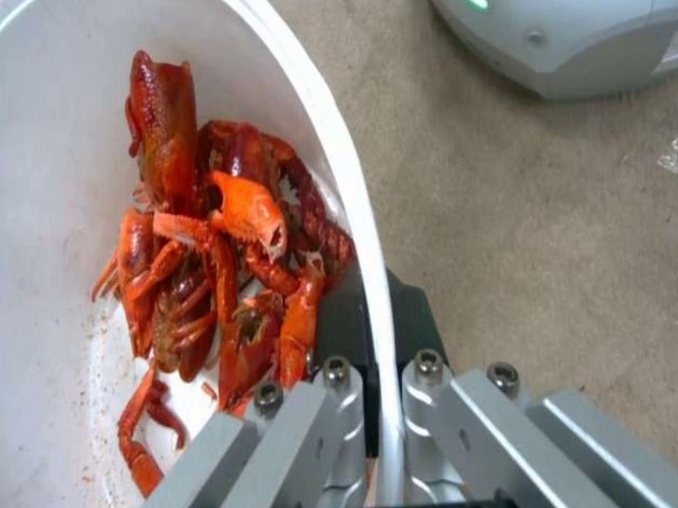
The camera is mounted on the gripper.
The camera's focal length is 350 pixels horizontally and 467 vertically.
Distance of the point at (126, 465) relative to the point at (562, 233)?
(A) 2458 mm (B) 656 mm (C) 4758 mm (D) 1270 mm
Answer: B
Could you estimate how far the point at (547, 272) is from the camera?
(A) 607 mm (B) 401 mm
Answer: A
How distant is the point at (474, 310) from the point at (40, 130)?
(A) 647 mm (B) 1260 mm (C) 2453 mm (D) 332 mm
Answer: A
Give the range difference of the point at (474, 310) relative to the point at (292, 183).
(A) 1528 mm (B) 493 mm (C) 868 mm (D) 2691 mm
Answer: B
